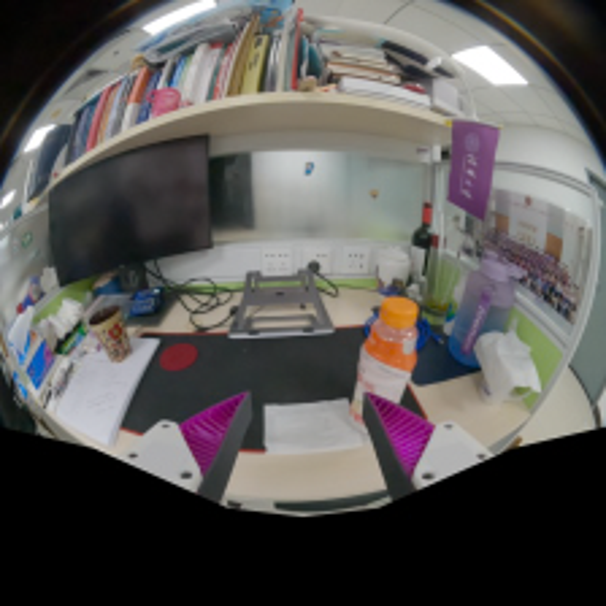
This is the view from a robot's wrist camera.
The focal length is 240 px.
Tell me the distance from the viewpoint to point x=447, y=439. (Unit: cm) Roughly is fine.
That's 7 cm.

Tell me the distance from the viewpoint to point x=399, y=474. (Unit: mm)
66 mm or so.

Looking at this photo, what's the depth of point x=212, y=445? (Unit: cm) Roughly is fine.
The camera is 8 cm from point x=212, y=445.

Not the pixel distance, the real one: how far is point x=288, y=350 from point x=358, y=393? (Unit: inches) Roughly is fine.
approx 9 in

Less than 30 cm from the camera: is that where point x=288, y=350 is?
no

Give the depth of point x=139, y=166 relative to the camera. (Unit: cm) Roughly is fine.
It's 40 cm away.

